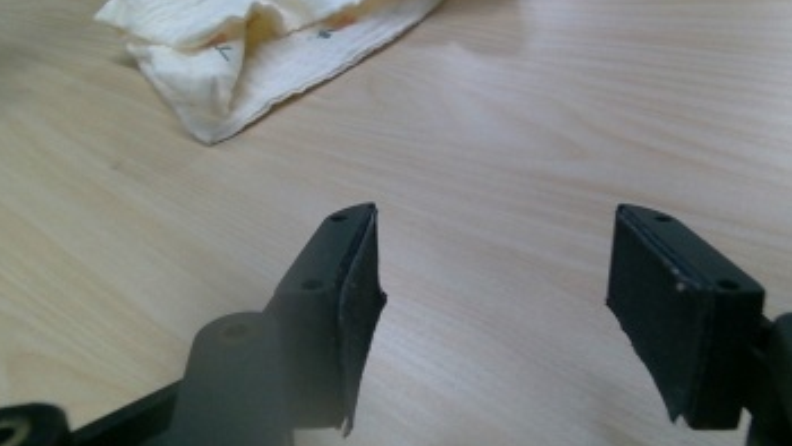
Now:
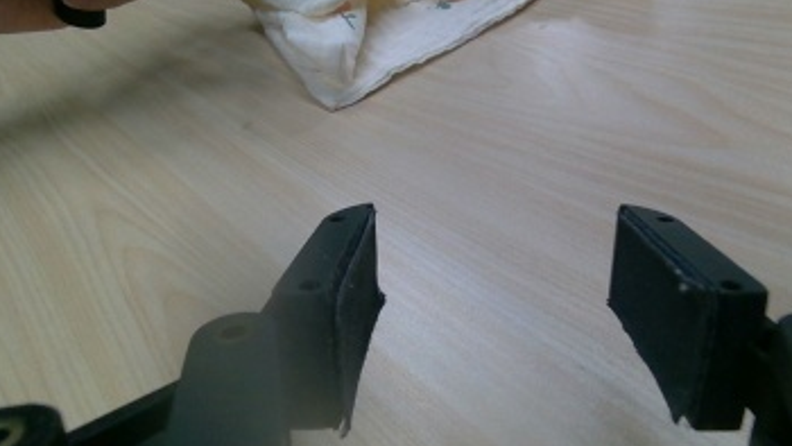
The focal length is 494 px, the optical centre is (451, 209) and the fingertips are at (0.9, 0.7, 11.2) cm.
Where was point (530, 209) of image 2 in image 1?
[404, 231]
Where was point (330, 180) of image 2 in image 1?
[204, 217]
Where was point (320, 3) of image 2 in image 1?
[191, 36]
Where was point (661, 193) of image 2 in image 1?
[526, 206]
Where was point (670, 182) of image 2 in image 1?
[535, 194]
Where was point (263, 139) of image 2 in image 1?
[133, 179]
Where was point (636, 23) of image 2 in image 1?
[508, 47]
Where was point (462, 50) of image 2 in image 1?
[342, 78]
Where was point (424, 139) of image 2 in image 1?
[301, 168]
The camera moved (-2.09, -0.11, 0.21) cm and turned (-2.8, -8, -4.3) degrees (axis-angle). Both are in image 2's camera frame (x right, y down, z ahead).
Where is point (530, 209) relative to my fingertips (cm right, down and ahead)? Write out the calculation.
Match in image 1: (404, 231)
Lens distortion: small
Corrected for the turn = (404, 231) rotated by (2.8, 8, 4.3) degrees = (472, 206)
Parallax in x = 472 − 530 = -58 px
Pixels from centre = 472 − 451 = 21 px
Depth = (focal length × move right − pixels from centre × move ahead) / parallax = (494 × (-2.09) − 21 × 0.21) / (-58) = (-1032.46 − 4.41) / (-58) = -1036.87 / (-58) = 17.9 cm
Right of the camera = (x − centre x) × depth / focal length = (530 − 451) × 17.9 / 494 = 2.9 cm
Down from the camera = (y − centre y) × depth / focal length = (209 − 209) × 17.9 / 494 = 0.0 cm
Offset = (right, down, depth) − fingertips = (2.9, 0.0, 17.9) − (0.9, 0.7, 11.2) = (2.0, -0.7, 6.7) cm
Would closing now pinch that exact spot? no
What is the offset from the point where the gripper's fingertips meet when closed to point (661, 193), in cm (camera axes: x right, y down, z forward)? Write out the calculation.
Match in image 1: (526, 206)
Lens distortion: small
Corrected for the turn = (526, 206) rotated by (2.8, 8, 4.3) degrees = (600, 190)
Parallax in x = 600 − 661 = -61 px
Pixels from centre = 600 − 451 = 149 px
Depth = (focal length × move right − pixels from centre × move ahead) / parallax = (494 × (-2.09) − 149 × 0.21) / (-61) = (-1032.46 − 31.29) / (-61) = -1063.75 / (-61) = 17.4 cm
Right of the camera = (x − centre x) × depth / focal length = (661 − 451) × 17.4 / 494 = 7.4 cm
Down from the camera = (y − centre y) × depth / focal length = (193 − 209) × 17.4 / 494 = -0.6 cm
Offset = (right, down, depth) − fingertips = (7.4, -0.6, 17.4) − (0.9, 0.7, 11.2) = (6.5, -1.3, 6.2) cm
Would closing now pinch that exact spot? no
